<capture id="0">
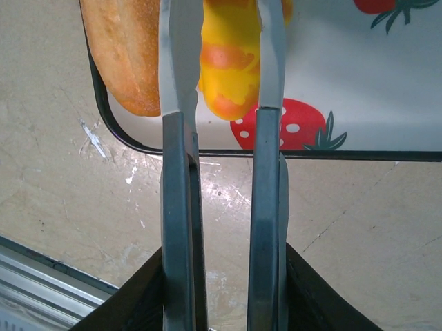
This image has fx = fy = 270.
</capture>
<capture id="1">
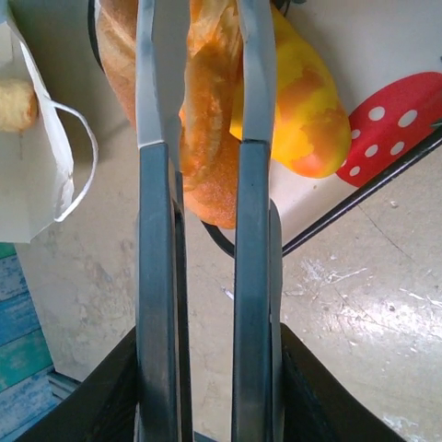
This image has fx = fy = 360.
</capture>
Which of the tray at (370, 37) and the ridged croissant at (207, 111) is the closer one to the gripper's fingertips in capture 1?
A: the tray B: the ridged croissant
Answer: B: the ridged croissant
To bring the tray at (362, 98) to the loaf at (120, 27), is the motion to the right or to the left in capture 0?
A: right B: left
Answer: B: left
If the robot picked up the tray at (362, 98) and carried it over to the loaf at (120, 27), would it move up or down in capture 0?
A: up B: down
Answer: A: up
